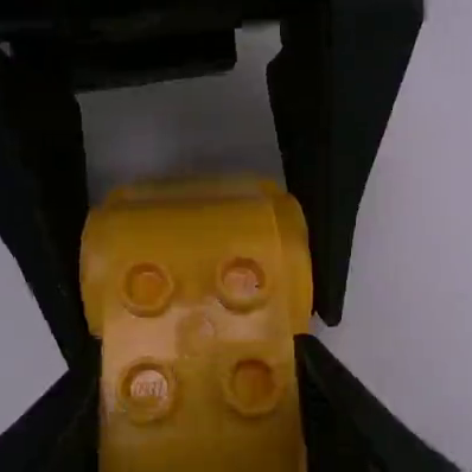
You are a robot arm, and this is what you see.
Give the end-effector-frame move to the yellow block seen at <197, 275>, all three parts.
0.2 cm left, 2.4 cm up and 0.3 cm back

